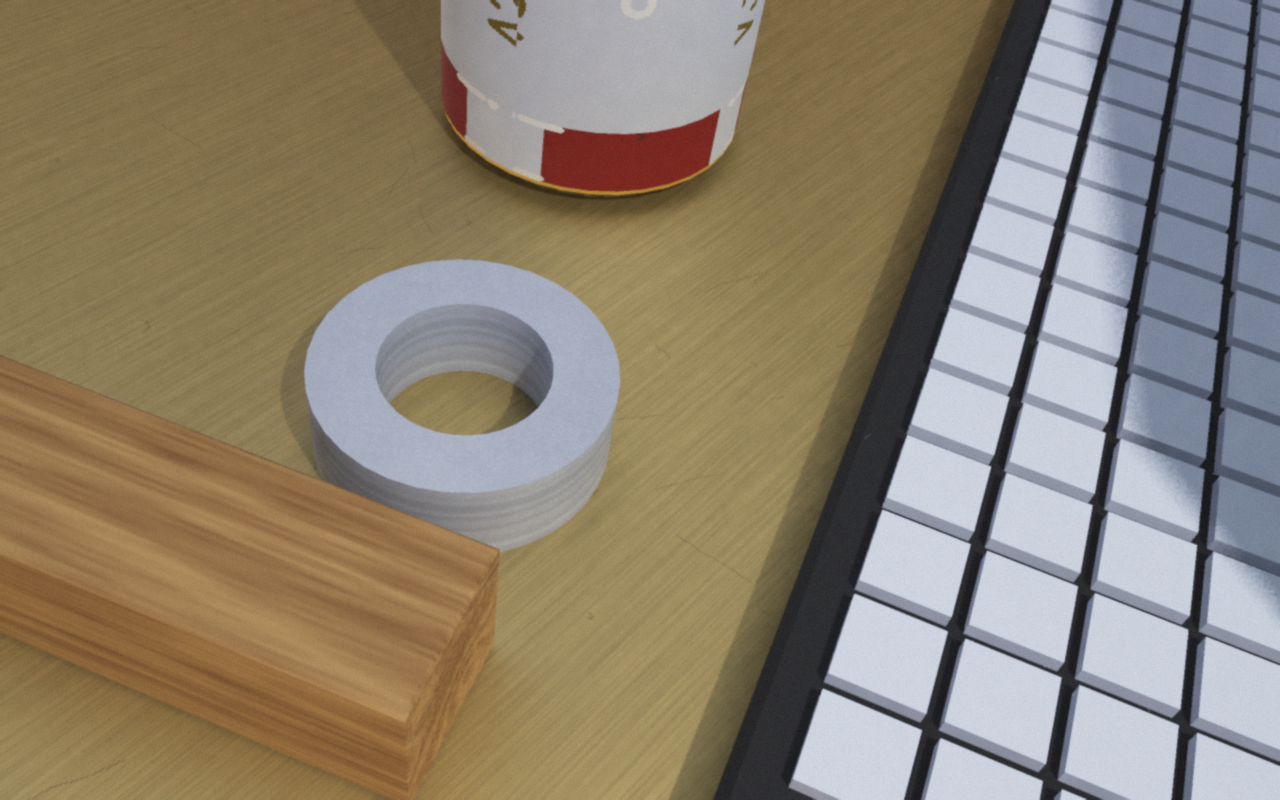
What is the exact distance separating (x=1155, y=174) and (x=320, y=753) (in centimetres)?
23.3

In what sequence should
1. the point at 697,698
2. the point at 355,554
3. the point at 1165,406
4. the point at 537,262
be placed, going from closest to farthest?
the point at 355,554, the point at 697,698, the point at 1165,406, the point at 537,262

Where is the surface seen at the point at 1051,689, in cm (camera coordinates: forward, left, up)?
(19.1, -6.5, -4.6)

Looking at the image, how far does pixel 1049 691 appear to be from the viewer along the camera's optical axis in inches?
7.52

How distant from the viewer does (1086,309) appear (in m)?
0.252

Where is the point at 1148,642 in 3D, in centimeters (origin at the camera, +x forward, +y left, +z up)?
(19.9, -8.4, -4.0)

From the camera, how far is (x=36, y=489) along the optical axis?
0.579 feet

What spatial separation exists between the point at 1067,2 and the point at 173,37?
0.240m

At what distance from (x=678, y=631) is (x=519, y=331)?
64 mm

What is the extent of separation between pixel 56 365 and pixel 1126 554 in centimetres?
20.1

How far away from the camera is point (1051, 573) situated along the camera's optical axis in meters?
0.210

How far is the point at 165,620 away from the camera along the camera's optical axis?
16.6cm

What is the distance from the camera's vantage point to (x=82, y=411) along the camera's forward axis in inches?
7.35

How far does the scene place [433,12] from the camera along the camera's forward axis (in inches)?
12.74

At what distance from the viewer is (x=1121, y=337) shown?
9.75 inches

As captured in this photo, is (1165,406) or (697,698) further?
(1165,406)

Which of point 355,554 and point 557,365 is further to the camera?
point 557,365

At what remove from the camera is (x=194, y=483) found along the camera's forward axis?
181 mm

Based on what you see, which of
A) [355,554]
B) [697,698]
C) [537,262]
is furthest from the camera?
[537,262]

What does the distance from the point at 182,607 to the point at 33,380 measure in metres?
0.050

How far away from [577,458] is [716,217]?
97 millimetres

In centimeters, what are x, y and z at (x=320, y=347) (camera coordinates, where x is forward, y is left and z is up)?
(21.6, 5.7, 0.9)

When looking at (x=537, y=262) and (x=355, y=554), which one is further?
(x=537, y=262)
